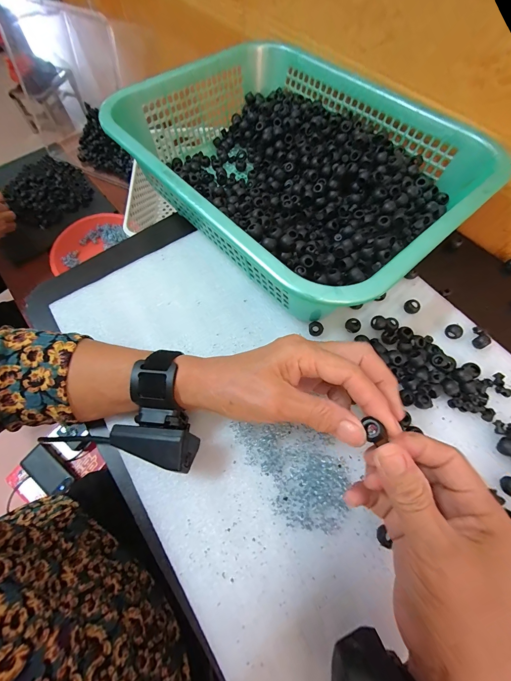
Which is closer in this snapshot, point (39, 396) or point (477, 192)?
point (39, 396)

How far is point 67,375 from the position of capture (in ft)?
0.78

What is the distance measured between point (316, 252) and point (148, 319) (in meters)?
0.20

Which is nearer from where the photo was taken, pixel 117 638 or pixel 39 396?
pixel 39 396

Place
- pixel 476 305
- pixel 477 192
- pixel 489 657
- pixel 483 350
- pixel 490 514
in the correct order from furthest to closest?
pixel 476 305
pixel 483 350
pixel 477 192
pixel 490 514
pixel 489 657

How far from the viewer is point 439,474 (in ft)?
0.65

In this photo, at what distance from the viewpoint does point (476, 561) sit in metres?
0.16

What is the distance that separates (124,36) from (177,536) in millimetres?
934

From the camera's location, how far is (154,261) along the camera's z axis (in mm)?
354

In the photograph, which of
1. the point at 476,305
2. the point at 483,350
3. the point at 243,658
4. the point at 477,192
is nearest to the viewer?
the point at 243,658

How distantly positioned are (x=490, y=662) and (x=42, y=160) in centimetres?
106.5

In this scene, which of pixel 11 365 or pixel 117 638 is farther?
pixel 117 638

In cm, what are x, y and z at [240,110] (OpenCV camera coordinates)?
(-2.5, -36.5, 44.3)

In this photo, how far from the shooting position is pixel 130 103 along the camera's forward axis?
33.9 centimetres

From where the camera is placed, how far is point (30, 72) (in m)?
1.43

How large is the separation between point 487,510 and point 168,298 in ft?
1.03

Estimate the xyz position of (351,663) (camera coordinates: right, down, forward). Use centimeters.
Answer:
(5.1, 17.3, 17.1)

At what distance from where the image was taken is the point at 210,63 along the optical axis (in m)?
0.39

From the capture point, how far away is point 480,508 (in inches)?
7.21

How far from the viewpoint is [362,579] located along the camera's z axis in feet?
0.79

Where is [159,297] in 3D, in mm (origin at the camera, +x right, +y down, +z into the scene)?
(-113, -52, 333)

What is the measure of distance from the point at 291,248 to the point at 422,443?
20.4cm

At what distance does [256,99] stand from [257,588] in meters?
0.60
